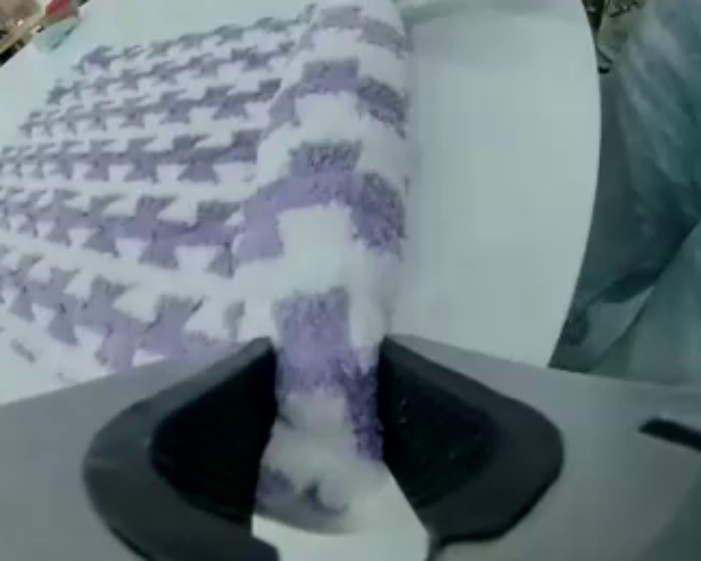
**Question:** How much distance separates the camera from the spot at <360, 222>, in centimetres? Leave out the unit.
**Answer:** 13

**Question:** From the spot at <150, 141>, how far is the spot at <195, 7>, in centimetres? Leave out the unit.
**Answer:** 27

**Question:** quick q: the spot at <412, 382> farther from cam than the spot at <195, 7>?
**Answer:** no

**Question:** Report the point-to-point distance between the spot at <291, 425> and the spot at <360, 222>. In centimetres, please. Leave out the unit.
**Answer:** 8

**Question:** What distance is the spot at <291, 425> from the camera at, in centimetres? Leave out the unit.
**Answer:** 11

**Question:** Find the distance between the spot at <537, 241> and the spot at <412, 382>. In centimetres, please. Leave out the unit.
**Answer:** 10

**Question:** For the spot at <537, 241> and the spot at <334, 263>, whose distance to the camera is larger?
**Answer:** spot at <537, 241>

